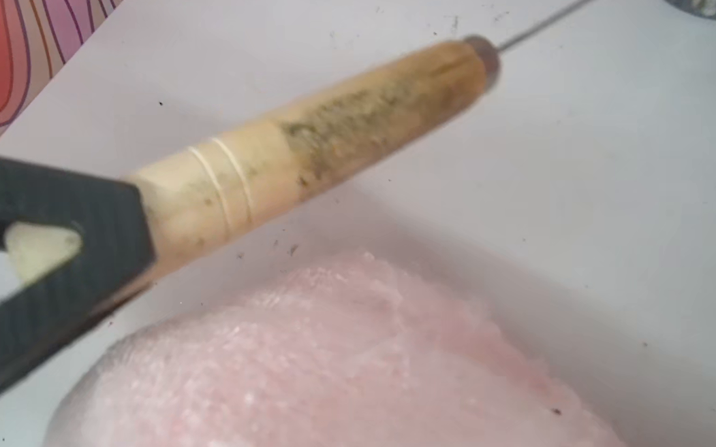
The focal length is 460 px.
What depth does the camera see the surface at x=640, y=362 at, in centimeters? Answer in JSON.
Answer: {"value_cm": 25.6}
What depth does the camera see the surface at x=413, y=30 at, in centimeters? Answer in JSON.
Answer: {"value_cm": 37.8}
What depth does the camera see the surface at x=642, y=219 at, in centimeters? Answer in JSON.
Answer: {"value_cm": 29.3}
What depth does the camera see the surface at x=677, y=164 at, in centimeters? Answer in JSON.
Answer: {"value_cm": 30.8}
